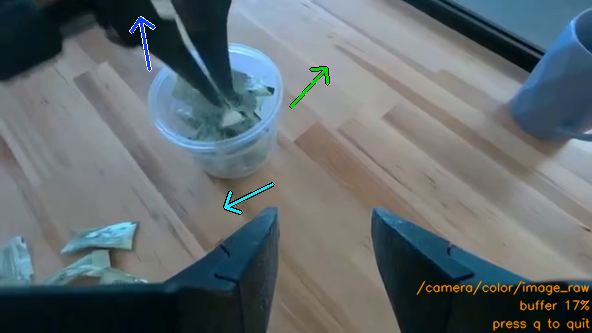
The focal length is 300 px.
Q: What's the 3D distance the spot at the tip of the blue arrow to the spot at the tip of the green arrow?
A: 0.241 metres.
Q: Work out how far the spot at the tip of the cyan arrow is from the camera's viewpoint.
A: 0.281 metres.
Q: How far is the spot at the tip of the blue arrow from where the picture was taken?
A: 0.155 metres.
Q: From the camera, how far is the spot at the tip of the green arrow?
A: 0.362 metres.
